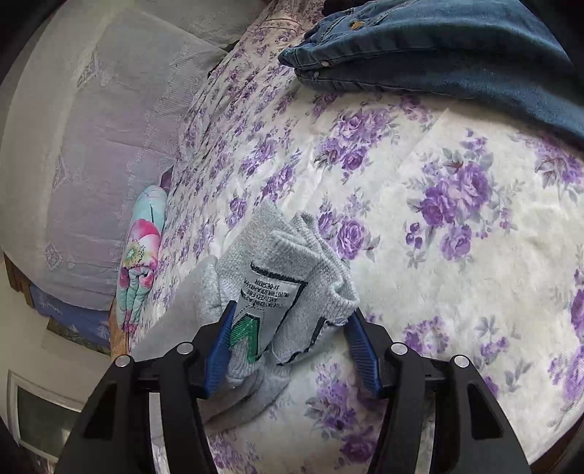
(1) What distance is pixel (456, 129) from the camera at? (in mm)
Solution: 85 mm
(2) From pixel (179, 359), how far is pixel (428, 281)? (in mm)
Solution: 104 mm
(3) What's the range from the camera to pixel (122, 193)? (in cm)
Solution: 71.8 cm
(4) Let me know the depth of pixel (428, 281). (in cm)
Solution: 8.5 cm
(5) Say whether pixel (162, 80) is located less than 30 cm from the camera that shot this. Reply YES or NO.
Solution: NO
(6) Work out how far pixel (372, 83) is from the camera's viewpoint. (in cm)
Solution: 13.2 cm
